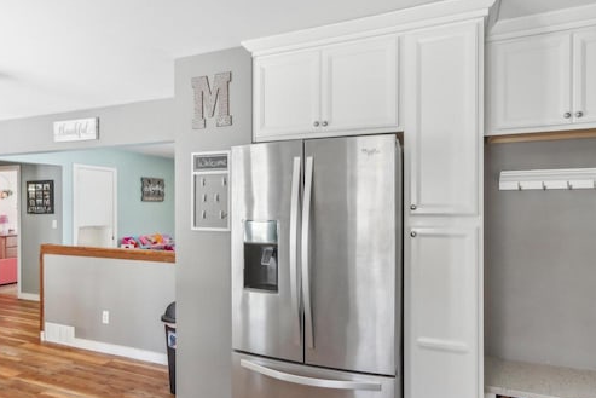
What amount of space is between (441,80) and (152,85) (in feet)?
7.89

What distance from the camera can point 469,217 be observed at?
1.85 metres

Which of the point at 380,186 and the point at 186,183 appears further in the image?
the point at 186,183

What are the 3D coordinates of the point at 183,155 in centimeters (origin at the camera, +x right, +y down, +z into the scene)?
(-77, -29, 267)

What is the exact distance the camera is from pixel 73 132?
161 inches

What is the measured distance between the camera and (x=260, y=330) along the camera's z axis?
2.09m

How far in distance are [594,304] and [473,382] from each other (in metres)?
0.90

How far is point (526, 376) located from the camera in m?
2.00

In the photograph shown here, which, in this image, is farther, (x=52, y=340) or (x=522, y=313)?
(x=52, y=340)

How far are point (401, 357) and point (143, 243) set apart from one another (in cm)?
508

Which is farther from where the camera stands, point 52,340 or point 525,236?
point 52,340

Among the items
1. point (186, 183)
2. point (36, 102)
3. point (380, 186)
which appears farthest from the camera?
point (36, 102)

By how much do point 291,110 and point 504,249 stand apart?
1511 millimetres

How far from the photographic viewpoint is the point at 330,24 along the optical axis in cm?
213

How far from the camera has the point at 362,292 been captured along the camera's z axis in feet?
6.11

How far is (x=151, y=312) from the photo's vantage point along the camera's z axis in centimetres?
382

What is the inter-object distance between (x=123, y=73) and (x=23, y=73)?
748mm

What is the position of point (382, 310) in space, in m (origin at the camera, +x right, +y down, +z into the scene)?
(0.41, 0.53, 1.83)

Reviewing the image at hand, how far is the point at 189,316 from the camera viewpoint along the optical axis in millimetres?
2619

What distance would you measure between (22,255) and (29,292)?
23.4 inches

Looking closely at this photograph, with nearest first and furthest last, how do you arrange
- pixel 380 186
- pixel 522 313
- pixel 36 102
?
pixel 380 186 → pixel 522 313 → pixel 36 102

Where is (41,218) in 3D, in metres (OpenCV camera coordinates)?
(-3.99, 0.31, 6.29)

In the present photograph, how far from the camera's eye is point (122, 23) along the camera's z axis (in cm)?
222
